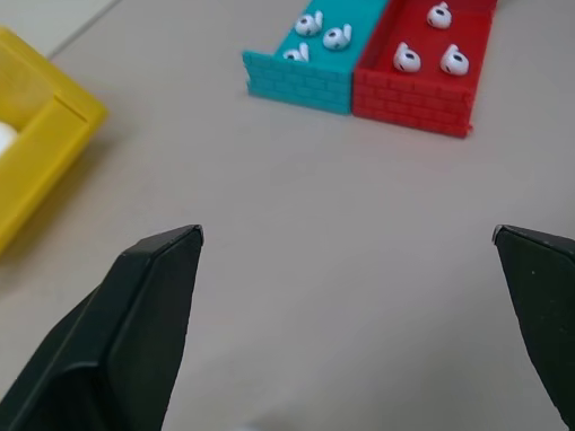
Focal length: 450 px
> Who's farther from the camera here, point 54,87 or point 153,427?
point 54,87
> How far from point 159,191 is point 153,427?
roughly 197 millimeters
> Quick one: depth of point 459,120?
roughly 252 millimeters
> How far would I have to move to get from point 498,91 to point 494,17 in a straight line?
roughly 92 millimeters
